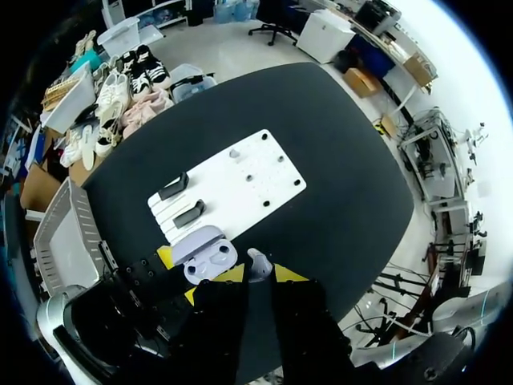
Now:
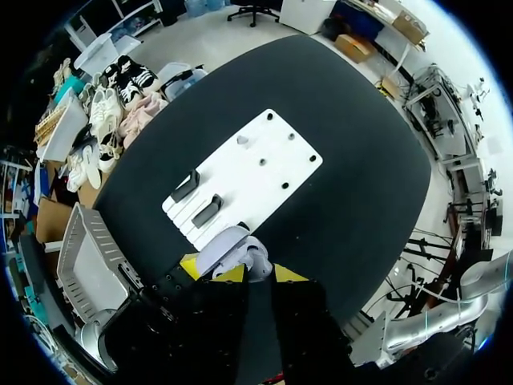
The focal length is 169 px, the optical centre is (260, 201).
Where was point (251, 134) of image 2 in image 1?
[243, 150]
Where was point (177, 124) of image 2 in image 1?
[178, 126]
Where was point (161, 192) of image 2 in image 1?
[149, 187]
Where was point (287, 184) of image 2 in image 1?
[268, 203]
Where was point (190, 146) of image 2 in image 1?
[185, 150]
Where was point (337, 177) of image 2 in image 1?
[317, 204]
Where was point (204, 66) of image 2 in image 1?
[215, 75]
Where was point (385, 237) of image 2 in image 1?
[358, 266]
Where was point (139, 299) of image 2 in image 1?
[112, 278]
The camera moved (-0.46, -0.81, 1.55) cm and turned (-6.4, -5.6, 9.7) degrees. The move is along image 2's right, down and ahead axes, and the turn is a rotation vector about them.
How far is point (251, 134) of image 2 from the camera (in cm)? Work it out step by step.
Match in image 1: (243, 150)
Lens distortion: small
With the camera's turn undone = (243, 150) rotated by (6.4, 5.6, -9.7) degrees = (249, 132)
Disparity in x = 249 − 251 = -2 px, too small to triangulate
Depth ≈ 31.2 cm
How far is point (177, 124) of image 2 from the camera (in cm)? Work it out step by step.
Match in image 1: (178, 126)
Lens distortion: too large to triangulate
Depth ≈ 31.1 cm
